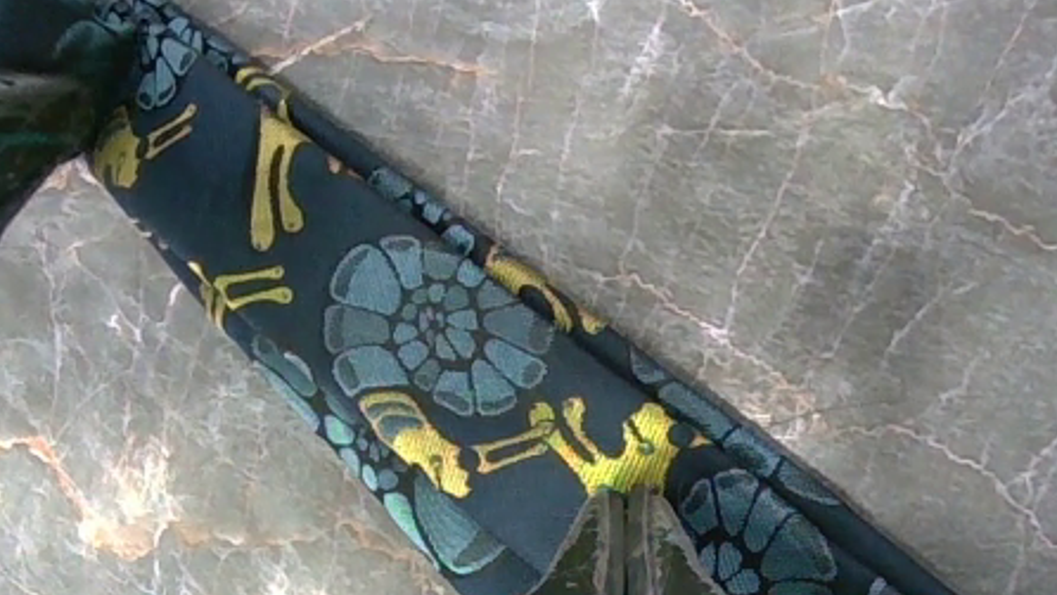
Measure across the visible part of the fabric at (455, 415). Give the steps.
Real size ≈ 4.8 cm
Edge pixels: (386, 509), (551, 285)
Size in pixels = √((551 - 386)² + (509 - 285)²) = 278 px
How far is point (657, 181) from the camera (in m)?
0.16
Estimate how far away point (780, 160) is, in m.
0.15
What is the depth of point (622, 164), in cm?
15.9
